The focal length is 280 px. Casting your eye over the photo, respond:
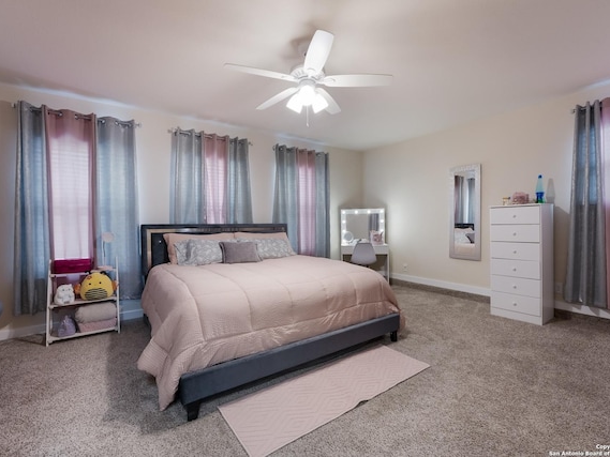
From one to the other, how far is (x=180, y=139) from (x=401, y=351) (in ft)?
11.4

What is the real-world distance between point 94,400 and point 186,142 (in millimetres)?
2904

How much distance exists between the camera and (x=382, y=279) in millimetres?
2580

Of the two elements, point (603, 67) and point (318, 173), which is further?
point (318, 173)

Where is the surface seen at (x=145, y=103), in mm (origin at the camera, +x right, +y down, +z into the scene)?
(-1856, -1456, 3218)

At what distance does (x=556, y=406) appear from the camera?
67.3 inches

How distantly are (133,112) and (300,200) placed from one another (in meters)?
2.56

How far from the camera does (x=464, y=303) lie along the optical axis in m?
3.85

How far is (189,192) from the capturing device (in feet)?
11.9

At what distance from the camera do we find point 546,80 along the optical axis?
9.29ft

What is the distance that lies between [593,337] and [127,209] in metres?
4.96

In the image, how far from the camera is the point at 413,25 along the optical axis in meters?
1.99

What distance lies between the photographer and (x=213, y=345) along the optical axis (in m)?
1.63

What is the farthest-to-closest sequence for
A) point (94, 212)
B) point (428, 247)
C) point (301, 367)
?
point (428, 247)
point (94, 212)
point (301, 367)

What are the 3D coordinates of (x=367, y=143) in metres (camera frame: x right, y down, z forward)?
(1.11, -1.52, 5.08)

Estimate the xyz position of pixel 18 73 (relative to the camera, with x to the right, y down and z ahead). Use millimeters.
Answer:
(-2598, -1410, 2486)

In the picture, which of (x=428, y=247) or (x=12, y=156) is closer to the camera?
(x=12, y=156)

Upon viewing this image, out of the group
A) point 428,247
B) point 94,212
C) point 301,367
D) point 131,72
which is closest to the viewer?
point 301,367

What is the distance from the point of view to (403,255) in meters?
5.00

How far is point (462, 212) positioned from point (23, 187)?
5.24m

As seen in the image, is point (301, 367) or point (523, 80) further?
point (523, 80)

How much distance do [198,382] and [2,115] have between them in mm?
3291

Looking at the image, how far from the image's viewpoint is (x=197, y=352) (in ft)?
5.14
